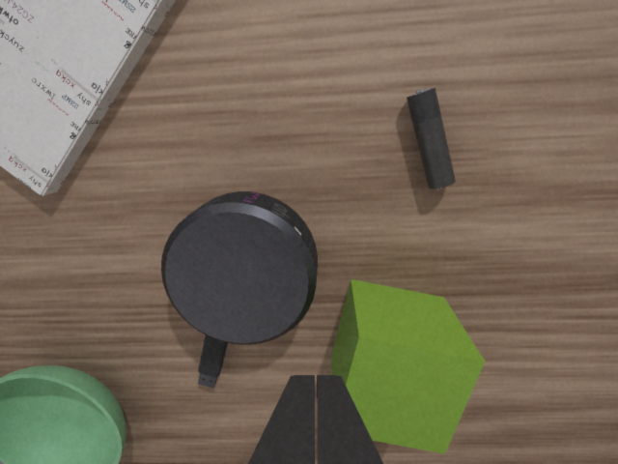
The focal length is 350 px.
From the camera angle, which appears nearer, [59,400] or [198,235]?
[198,235]

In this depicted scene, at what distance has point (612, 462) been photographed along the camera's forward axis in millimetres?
255

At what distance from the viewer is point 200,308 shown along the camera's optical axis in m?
0.190

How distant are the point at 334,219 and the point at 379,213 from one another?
26mm

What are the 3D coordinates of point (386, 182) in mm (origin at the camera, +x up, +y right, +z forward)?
(28, 45, 198)

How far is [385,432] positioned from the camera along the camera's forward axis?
0.179 meters

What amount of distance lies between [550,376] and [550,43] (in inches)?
8.12

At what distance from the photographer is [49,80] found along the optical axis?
17.8 cm

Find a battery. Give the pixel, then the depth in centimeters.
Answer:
[431, 138], 17.6 centimeters

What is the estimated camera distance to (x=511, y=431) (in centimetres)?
25.1

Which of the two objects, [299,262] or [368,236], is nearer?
[299,262]

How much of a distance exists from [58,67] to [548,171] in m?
0.266

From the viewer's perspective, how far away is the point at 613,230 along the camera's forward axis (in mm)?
200

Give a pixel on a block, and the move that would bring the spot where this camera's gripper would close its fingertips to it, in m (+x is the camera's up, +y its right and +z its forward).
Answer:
(405,364), offset (-0.018, 0.044, 0.059)

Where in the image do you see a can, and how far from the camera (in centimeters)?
(241, 268), 18.1 centimeters

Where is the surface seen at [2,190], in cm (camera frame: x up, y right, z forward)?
(2.5, -18.8, 21.2)

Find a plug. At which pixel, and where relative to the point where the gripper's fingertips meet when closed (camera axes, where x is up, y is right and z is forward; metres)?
[211, 362], offset (-0.042, -0.067, 0.127)

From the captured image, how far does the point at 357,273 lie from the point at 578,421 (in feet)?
0.643

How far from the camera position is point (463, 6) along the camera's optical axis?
0.169 meters

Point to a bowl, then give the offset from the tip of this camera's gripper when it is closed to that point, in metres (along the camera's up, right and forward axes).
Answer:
(59, 418), offset (-0.096, -0.192, 0.158)

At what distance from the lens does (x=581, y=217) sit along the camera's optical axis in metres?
0.199

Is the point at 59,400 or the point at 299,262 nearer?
the point at 299,262
